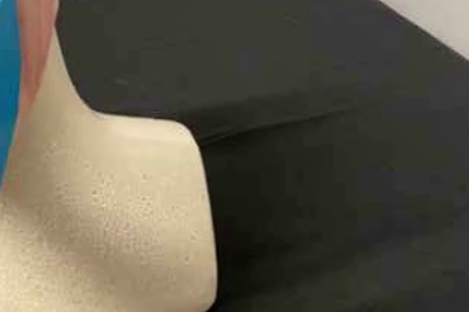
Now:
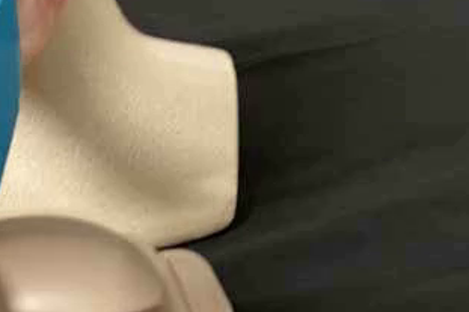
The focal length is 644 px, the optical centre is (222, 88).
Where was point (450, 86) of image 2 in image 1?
[426, 165]
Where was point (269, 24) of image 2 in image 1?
[239, 93]
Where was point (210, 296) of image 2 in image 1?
out of view
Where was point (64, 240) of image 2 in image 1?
out of view
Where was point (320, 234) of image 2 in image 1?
out of view
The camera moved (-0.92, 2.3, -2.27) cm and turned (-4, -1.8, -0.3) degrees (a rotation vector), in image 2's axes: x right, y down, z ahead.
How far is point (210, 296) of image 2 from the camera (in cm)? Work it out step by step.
Match in image 1: out of view, so can't triangulate
Estimated depth ≈ 27.2 cm
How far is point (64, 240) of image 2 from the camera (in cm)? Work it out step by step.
Match in image 1: out of view, so can't triangulate
Estimated depth ≈ 31.8 cm
